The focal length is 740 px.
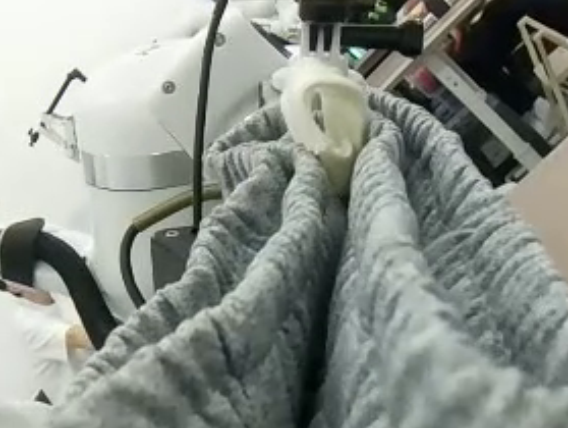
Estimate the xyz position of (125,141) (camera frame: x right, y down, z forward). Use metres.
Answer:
(-0.078, -0.037, 0.359)

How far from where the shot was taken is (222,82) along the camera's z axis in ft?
1.090

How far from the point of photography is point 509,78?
9.783ft

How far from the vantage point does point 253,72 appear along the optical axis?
33.5cm

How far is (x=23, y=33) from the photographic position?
3891 mm

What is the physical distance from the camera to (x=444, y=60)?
2.091 metres

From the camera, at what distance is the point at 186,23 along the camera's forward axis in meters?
3.926

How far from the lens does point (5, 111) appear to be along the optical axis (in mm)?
3944

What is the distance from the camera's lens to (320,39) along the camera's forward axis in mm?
289

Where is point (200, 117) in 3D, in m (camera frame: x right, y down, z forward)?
(-0.037, -0.044, 0.328)

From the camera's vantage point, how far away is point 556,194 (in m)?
0.634
